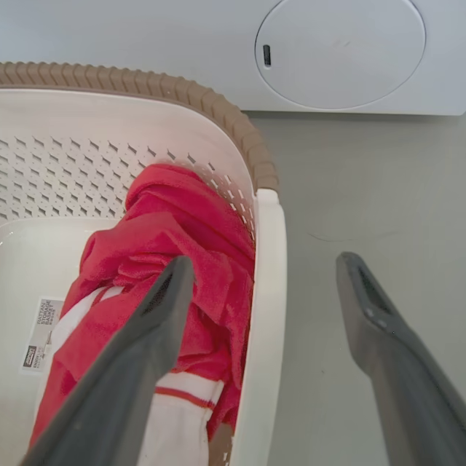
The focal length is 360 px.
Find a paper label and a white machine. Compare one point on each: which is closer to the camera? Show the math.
Paper label: at (49, 304), depth: about 27.7 cm
White machine: at (314, 26), depth: about 18.4 cm
Comparison: 18.4 < 27.7
Closer: white machine
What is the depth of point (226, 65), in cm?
22.1
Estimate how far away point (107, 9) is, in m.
0.188
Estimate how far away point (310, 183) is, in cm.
30.5
